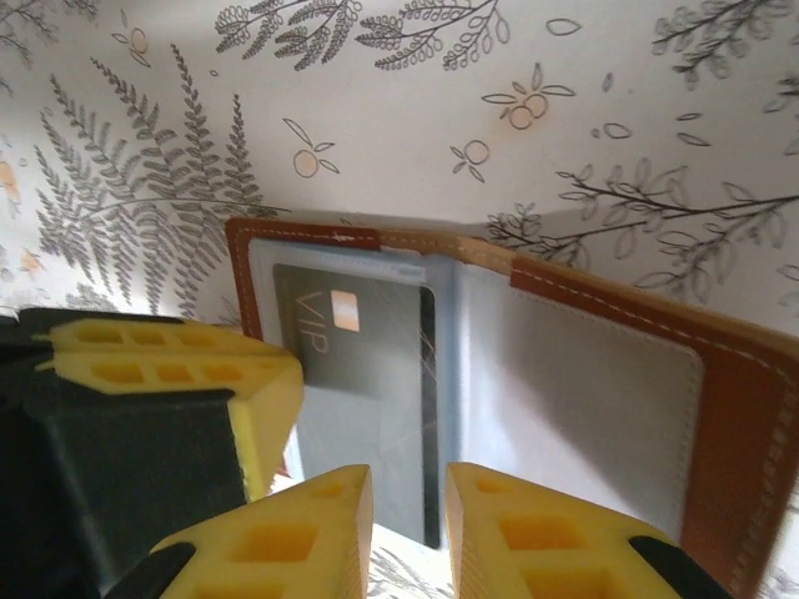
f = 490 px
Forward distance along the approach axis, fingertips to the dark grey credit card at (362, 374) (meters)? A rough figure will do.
Roughly 0.05 meters ahead of the tips.
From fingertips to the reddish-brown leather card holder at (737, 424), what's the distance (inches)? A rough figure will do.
Around 2 inches, I'd say.
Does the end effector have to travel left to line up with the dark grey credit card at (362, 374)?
yes
